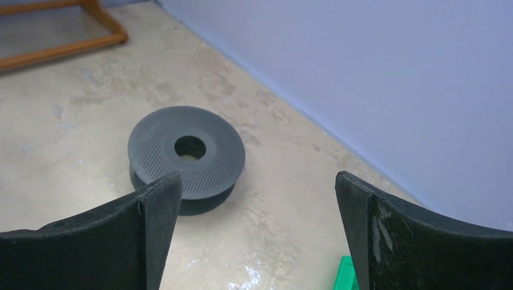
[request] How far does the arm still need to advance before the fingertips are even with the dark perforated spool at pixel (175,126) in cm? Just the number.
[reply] 24.8
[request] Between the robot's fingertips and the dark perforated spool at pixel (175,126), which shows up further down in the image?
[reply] the robot's fingertips
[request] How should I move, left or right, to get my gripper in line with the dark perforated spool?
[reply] left
